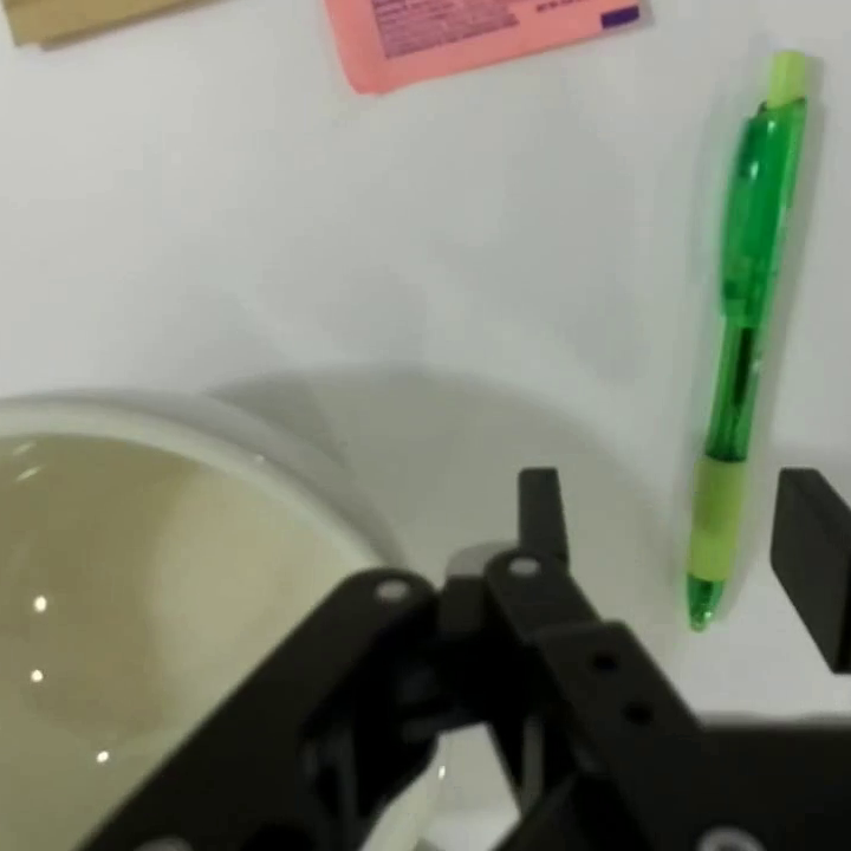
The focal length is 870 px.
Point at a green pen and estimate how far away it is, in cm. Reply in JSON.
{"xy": [762, 184], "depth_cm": 18.9}
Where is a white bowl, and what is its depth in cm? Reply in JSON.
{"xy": [58, 559], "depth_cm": 21.4}
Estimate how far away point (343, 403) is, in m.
0.214
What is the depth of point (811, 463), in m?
0.221
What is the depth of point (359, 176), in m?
0.193
